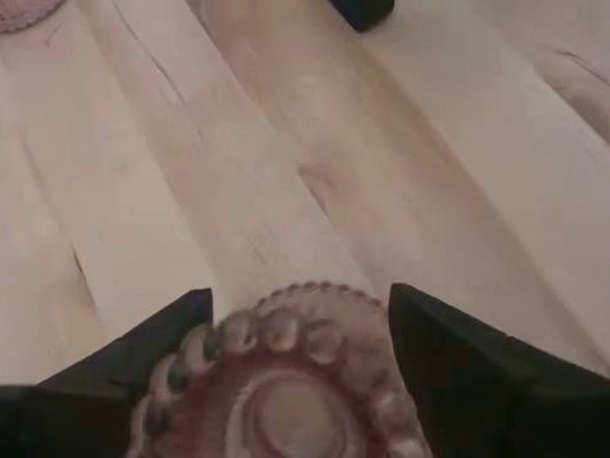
point (176, 377) further from lens than point (186, 169)
(yes/no)
=> no
Straight-line distance, point (367, 215) to point (393, 79)? Use millimetres.
=> 56
Tell me the distance from the viewpoint to point (367, 215). Use millimetres.
=> 151
Estimate the distance between the camera and point (19, 213). Use millimetres.
=> 168
Distance of point (393, 79) from the lens? Use millimetres.
=> 164
Measure how far point (200, 127) and point (19, 213) are from each other. Use millimetres.
=> 88
